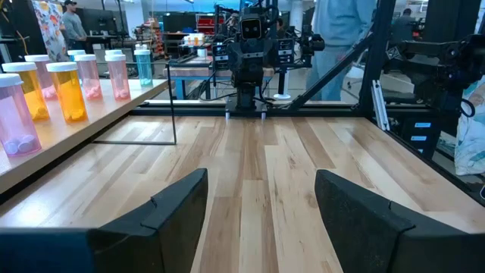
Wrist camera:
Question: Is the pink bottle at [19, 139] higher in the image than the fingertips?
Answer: yes

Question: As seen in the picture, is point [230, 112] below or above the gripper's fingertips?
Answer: above

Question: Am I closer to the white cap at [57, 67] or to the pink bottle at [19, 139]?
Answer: the pink bottle

